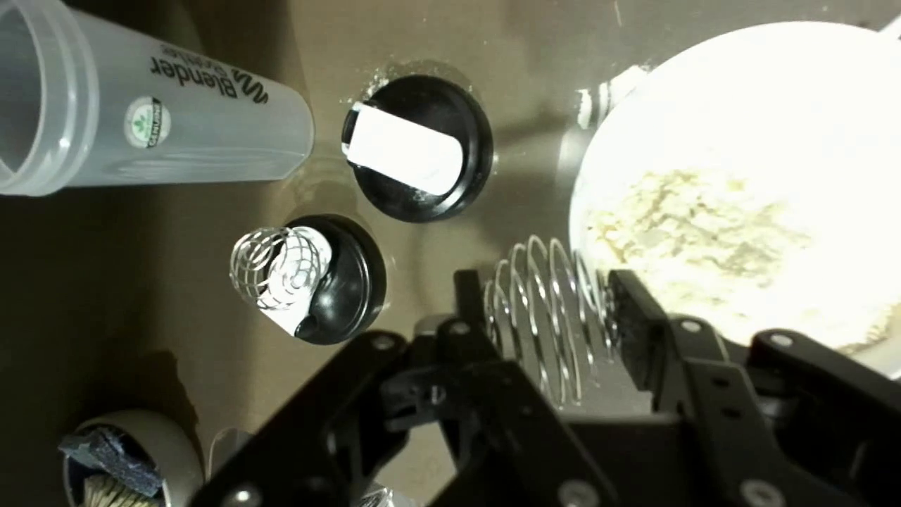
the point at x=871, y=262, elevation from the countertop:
60 millimeters
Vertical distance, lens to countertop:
324 millimeters
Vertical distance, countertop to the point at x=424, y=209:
25 millimeters
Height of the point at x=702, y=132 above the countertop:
63 millimeters
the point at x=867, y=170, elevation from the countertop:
60 millimeters
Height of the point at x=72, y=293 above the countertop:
0 millimeters
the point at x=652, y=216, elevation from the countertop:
69 millimeters
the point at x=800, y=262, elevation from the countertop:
67 millimeters
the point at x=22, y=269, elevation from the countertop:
0 millimeters
